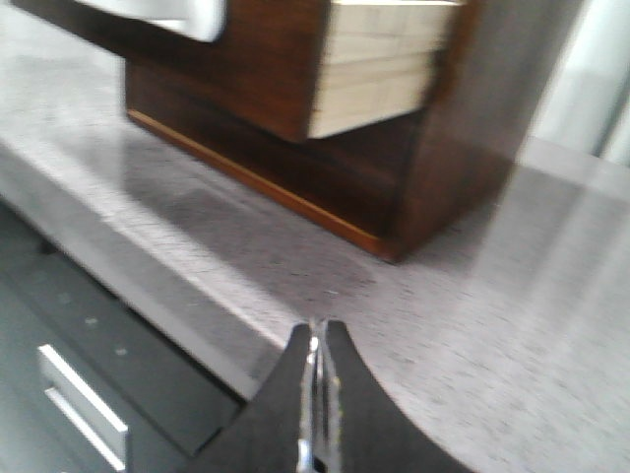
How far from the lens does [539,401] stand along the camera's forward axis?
0.861 feet

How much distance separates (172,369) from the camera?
382mm

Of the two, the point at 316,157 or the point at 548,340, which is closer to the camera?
the point at 548,340

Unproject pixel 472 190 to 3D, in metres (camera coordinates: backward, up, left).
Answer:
(-0.426, 0.031, -0.136)

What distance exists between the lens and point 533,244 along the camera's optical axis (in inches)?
16.62

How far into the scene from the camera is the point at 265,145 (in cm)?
40.1

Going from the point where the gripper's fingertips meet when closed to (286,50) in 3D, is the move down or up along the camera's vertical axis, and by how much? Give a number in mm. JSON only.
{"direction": "up", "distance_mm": 108}

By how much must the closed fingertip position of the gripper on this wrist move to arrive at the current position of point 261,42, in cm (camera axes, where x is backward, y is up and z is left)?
(-10.1, 11.4, 2.7)

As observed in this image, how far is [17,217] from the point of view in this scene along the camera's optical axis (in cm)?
49.9

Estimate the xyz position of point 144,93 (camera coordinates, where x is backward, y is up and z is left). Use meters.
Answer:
(-0.489, 0.134, 0.176)

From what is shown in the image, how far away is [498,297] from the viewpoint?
1.124 ft

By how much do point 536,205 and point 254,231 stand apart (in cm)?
31.0

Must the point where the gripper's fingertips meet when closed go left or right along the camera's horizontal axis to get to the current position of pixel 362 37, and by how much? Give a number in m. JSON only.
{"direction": "right", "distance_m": 0.020}

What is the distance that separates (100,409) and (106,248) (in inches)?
9.18

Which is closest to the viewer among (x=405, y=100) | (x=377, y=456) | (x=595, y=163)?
(x=377, y=456)

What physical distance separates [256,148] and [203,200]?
6.3cm

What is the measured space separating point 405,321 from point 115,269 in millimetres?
219

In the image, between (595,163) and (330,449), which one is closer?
(330,449)

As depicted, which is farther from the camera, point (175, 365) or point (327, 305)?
point (175, 365)

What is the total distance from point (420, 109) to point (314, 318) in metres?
0.15

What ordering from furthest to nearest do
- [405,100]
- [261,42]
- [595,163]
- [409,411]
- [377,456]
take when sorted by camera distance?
1. [595,163]
2. [405,100]
3. [409,411]
4. [261,42]
5. [377,456]

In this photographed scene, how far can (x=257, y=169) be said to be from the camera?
1.358 feet

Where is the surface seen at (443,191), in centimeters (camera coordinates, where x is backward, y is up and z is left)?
(-36.4, 2.6, -9.4)

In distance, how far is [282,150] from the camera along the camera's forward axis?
390 mm

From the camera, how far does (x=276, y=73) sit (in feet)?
0.71

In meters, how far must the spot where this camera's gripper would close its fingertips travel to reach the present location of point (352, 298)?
0.20

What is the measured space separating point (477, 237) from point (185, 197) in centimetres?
24.8
